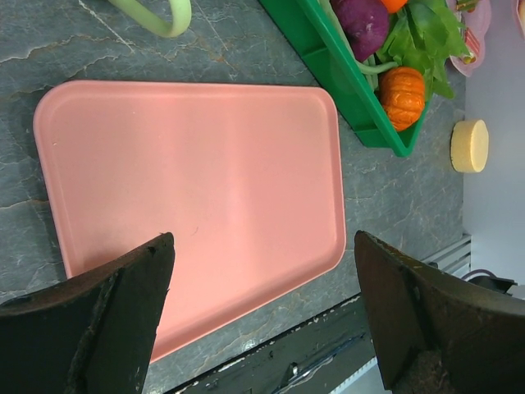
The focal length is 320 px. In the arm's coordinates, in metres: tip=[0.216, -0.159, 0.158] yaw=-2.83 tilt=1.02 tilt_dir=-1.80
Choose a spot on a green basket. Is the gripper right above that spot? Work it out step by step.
Green basket: pixel (301, 20)
Spot straight below the gripper: (148, 216)
Error right in the picture ≈ 0.138 m
Error up in the picture ≈ 0.186 m
Picture right, in the arm's axes = (cos(yaw), sin(yaw)) = (cos(-2.83), sin(-2.83)) = (-0.952, -0.307)
Picture up, in the arm's axes = (-sin(yaw), cos(yaw)) = (0.307, -0.952)
Move = error right × picture right + error up × picture up = 0.138 × (-0.952, -0.307) + 0.186 × (0.307, -0.952) = (-0.074, -0.219) m
New position = tip + move = (0.216, -0.159) + (-0.074, -0.219) = (0.142, -0.378) m
Distance to move = √((-0.074)² + (-0.219)²) = 0.231 m
Lined up (within 0.02 m)? 0.231 ≥ 0.02, so no
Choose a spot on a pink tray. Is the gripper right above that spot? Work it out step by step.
Pink tray: pixel (230, 167)
Spot straight below the gripper: (148, 216)
Error right in the picture ≈ 0.080 m
Error up in the picture ≈ 0.042 m
Picture right, in the arm's axes = (cos(yaw), sin(yaw)) = (cos(-2.83), sin(-2.83)) = (-0.952, -0.307)
Picture up, in the arm's axes = (-sin(yaw), cos(yaw)) = (0.307, -0.952)
Move = error right × picture right + error up × picture up = 0.080 × (-0.952, -0.307) + 0.042 × (0.307, -0.952) = (-0.063, -0.065) m
New position = tip + move = (0.216, -0.159) + (-0.063, -0.065) = (0.153, -0.224) m
Distance to move = √((-0.063)² + (-0.065)²) = 0.091 m
Lined up (within 0.02 m)? 0.091 ≥ 0.02, so no
